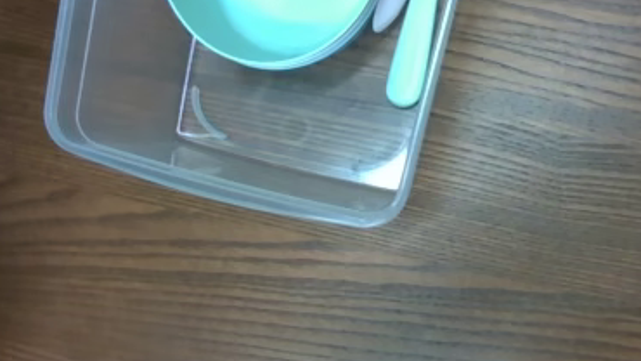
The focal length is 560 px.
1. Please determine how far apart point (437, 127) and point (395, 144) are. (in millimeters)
I'd say 27 millimeters.
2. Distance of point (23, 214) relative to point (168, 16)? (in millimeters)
Roughly 179 millimeters in a straight line.
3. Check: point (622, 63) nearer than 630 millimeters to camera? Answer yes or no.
Yes
